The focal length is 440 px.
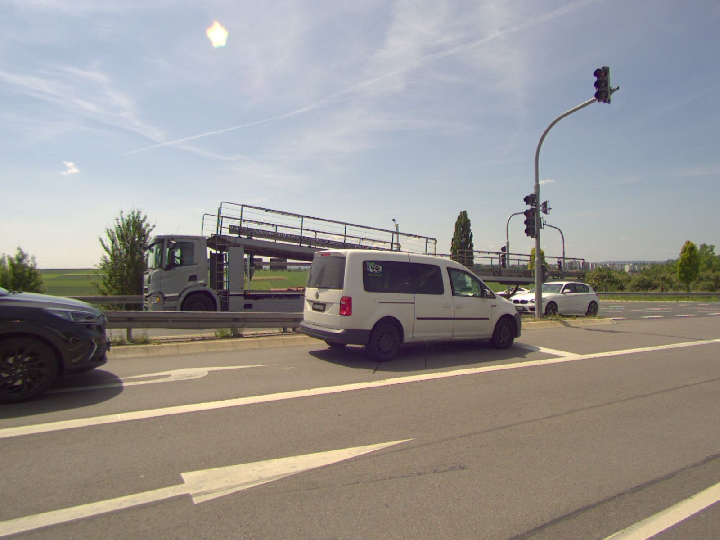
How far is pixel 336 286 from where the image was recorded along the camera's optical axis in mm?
7182

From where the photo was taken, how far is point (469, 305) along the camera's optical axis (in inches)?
339

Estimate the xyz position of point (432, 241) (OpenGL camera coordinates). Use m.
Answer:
(3.05, 1.16, -19.04)

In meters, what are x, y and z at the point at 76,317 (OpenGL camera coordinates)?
(-3.44, -0.55, -5.21)

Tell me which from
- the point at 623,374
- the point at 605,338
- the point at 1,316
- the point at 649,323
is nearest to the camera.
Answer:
the point at 1,316

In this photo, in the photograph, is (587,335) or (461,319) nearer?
(461,319)

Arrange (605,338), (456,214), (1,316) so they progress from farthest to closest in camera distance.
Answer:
1. (456,214)
2. (605,338)
3. (1,316)

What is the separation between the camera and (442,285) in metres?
8.29

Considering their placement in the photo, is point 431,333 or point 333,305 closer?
point 333,305

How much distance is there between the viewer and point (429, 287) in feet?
26.5

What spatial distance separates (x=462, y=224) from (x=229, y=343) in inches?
2134

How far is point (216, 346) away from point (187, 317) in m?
0.98

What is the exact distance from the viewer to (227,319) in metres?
8.91

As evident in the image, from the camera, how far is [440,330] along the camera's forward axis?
27.0ft

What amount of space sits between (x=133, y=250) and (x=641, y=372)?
2400 centimetres

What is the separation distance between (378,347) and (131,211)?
2187 cm

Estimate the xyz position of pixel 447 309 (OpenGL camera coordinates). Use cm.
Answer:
(162, -71, -833)

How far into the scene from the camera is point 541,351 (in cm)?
861

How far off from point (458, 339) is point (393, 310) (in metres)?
2.69

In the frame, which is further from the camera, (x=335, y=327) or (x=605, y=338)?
(x=605, y=338)

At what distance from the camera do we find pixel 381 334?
7.44 m

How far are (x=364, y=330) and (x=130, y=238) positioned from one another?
67.4 feet

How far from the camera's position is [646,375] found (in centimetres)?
672
